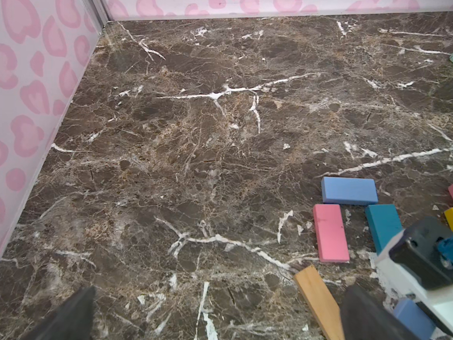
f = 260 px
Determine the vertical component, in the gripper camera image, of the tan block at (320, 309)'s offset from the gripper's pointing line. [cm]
16.4cm down relative to the gripper axis.
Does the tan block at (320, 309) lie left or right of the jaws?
I'd say right.
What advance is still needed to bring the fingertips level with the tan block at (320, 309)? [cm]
The tan block at (320, 309): 10.7cm.
